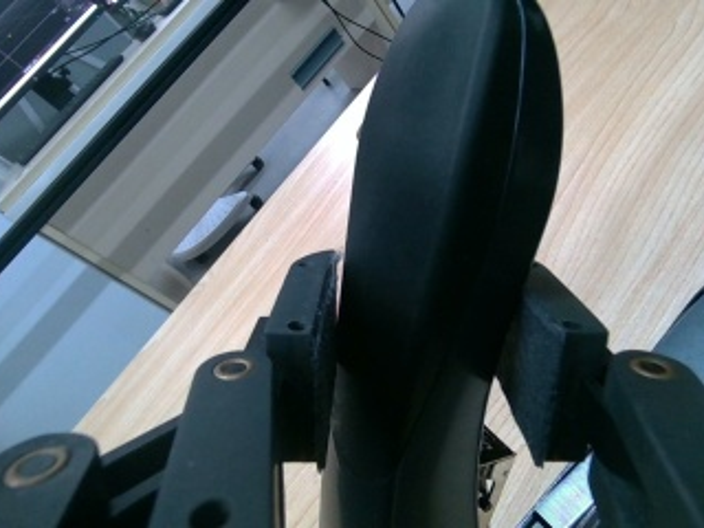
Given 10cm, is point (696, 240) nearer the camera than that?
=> No
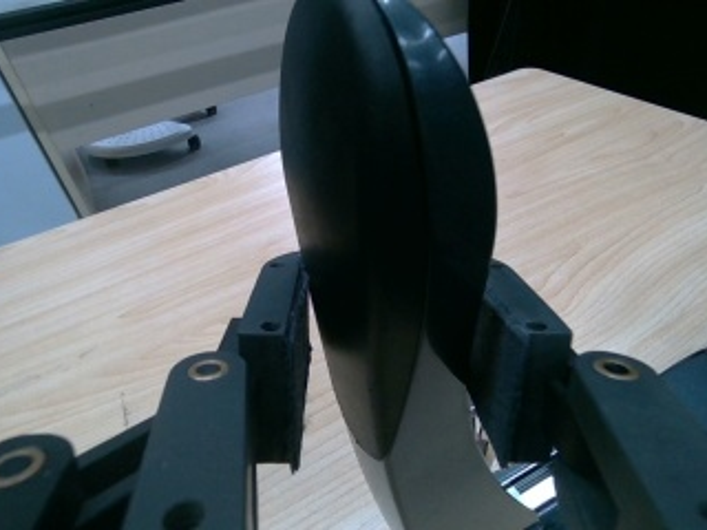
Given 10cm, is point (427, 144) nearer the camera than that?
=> Yes
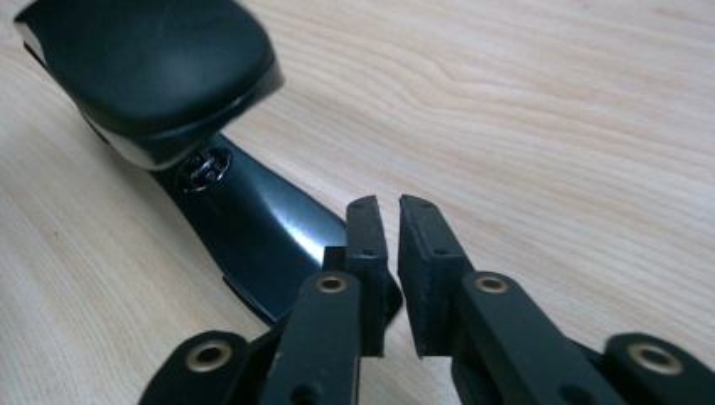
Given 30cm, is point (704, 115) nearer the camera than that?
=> Yes
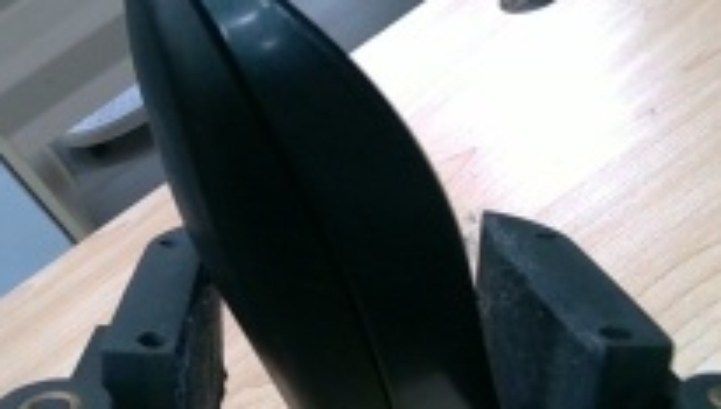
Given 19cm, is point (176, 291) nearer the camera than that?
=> Yes
